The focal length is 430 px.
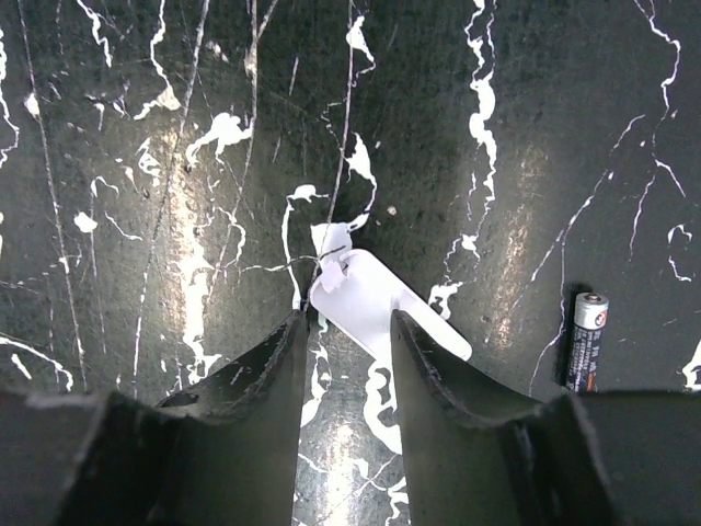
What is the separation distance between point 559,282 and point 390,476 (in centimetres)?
10.5

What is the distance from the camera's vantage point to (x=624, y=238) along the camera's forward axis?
14.5cm

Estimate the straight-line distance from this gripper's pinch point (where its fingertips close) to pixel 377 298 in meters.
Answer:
0.013

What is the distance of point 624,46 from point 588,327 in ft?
0.288

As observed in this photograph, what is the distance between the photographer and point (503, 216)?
5.53 inches

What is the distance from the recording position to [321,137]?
0.426 ft

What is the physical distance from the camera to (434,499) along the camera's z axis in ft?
0.252

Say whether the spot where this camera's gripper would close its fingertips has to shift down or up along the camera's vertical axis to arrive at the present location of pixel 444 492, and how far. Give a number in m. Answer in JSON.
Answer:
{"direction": "down", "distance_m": 0.017}

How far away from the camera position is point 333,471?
0.588 feet

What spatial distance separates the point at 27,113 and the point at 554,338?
18.8cm

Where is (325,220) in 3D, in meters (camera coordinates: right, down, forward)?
(-0.009, -0.015, 0.139)

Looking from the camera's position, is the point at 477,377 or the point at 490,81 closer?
the point at 477,377

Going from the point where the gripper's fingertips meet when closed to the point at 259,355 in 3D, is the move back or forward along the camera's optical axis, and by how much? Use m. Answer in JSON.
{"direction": "back", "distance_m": 0.046}

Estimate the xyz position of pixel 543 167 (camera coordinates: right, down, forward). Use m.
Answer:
(0.060, -0.032, 0.135)

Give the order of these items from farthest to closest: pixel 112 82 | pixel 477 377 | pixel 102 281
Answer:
pixel 102 281, pixel 112 82, pixel 477 377

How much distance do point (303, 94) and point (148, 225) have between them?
65 mm

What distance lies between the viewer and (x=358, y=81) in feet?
0.409

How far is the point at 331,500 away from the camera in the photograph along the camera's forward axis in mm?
185

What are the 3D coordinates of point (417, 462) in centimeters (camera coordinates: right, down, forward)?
(1.4, 4.3, 9.5)

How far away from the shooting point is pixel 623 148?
0.134 meters

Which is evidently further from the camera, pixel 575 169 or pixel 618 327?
pixel 618 327

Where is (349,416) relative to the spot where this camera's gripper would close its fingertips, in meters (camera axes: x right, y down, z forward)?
(0.000, 0.039, 0.020)

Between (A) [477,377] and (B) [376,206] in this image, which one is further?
(B) [376,206]

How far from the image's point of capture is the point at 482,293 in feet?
0.494

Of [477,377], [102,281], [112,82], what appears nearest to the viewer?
[477,377]

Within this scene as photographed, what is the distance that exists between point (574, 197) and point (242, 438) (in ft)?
0.412

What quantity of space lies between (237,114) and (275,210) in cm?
3.1
